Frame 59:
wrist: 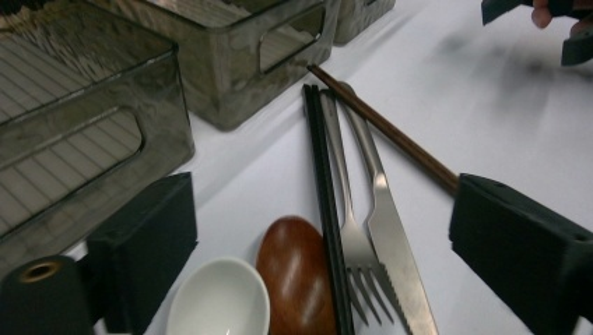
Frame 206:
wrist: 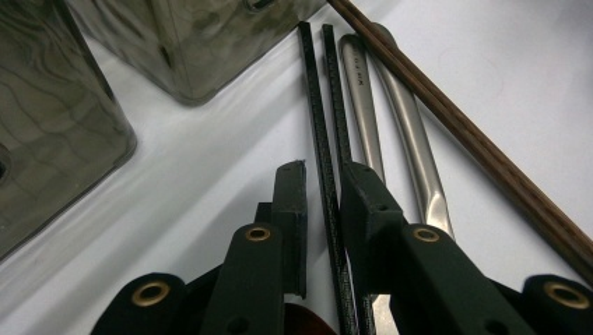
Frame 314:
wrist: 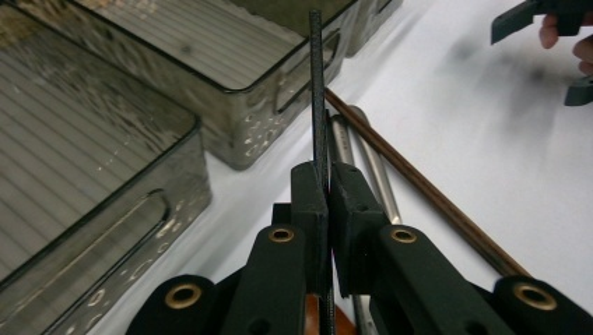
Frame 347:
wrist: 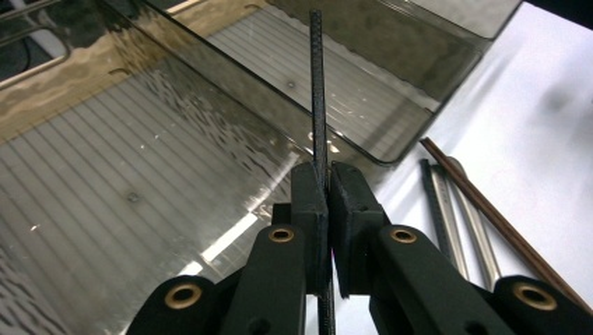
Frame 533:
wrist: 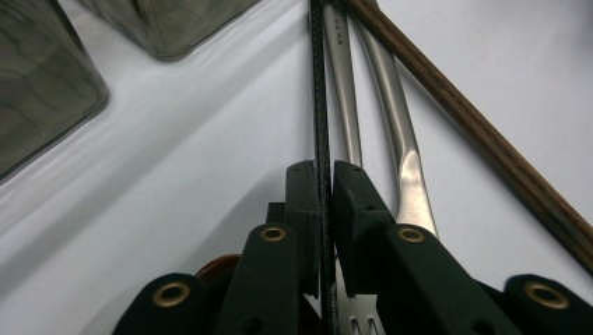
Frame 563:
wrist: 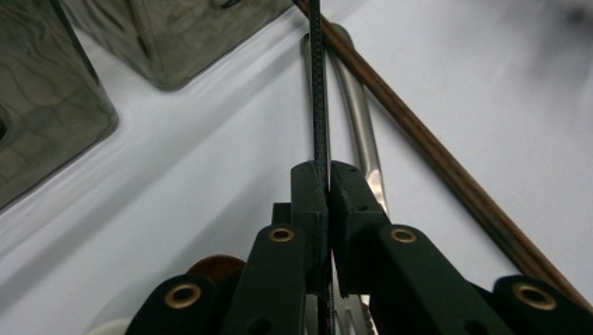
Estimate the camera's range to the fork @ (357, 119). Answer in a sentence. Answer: Its depth is about 16.5 centimetres.
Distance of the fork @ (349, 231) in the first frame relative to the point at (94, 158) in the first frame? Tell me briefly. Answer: Close to 16.8 centimetres.
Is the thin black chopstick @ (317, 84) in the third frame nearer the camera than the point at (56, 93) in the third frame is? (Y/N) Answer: Y
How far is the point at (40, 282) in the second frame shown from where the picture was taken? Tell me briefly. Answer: About 10.1 centimetres from the camera.
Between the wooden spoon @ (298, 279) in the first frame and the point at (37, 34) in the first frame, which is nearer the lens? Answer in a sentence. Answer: The wooden spoon @ (298, 279) in the first frame sits closer.
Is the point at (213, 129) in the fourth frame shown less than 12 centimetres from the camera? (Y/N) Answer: N
